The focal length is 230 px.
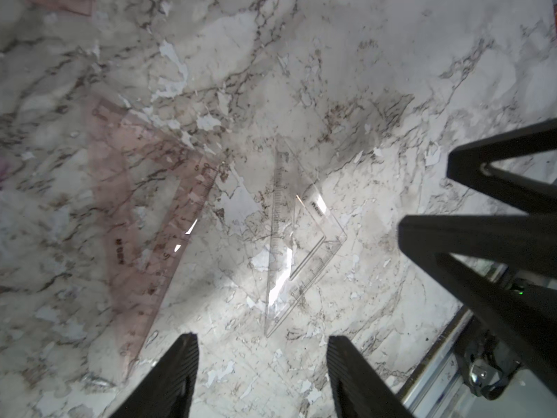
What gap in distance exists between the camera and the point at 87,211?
0.344 feet

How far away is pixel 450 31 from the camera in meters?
0.23

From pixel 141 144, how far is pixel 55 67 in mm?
44

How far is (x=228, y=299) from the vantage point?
14.0 centimetres

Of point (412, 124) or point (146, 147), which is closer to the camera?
point (146, 147)

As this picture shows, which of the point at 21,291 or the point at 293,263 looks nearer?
the point at 21,291

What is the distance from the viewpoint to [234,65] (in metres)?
0.14

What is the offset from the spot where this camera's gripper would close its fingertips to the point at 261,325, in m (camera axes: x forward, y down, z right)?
(0.057, 0.019, -0.004)

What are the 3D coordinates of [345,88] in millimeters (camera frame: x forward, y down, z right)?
(174, -81, 47)

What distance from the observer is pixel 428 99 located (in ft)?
0.71

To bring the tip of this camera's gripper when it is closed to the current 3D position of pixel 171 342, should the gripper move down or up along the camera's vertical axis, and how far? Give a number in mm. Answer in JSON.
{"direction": "down", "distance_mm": 18}

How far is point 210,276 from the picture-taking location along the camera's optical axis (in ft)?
0.44

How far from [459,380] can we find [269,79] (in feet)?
1.11

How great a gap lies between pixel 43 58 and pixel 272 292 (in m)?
0.16

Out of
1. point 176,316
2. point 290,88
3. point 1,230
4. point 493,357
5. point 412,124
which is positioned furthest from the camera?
point 493,357

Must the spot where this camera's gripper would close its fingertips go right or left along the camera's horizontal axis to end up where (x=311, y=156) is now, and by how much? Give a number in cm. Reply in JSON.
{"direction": "right", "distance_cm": 2.9}

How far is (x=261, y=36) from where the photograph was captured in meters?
0.14

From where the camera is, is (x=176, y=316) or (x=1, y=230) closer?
(x=1, y=230)

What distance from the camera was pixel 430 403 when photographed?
0.787ft

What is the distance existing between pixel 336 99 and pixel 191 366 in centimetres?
17.1

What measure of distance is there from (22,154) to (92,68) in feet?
0.15

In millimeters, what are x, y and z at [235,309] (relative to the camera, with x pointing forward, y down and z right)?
(143, 58, -27)

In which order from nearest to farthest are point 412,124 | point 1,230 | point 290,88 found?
point 1,230
point 290,88
point 412,124

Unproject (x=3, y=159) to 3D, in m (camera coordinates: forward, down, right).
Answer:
(0.090, -0.020, -0.116)

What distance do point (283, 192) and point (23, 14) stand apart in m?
0.14

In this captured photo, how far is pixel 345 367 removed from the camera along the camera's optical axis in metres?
0.08

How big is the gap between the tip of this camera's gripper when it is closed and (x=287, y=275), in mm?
66
